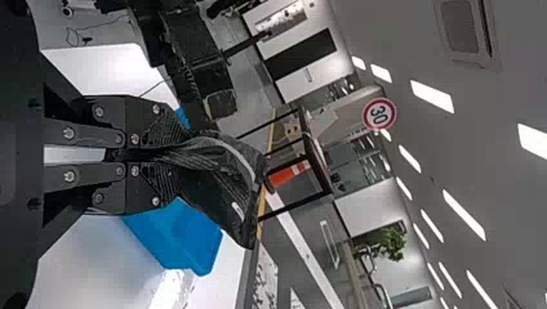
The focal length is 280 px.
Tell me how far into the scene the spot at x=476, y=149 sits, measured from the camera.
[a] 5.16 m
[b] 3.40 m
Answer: b
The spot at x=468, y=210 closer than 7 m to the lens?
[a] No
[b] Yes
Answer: b
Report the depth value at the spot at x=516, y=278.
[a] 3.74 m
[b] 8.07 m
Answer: a
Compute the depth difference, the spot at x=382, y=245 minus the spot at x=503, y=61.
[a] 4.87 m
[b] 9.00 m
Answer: a
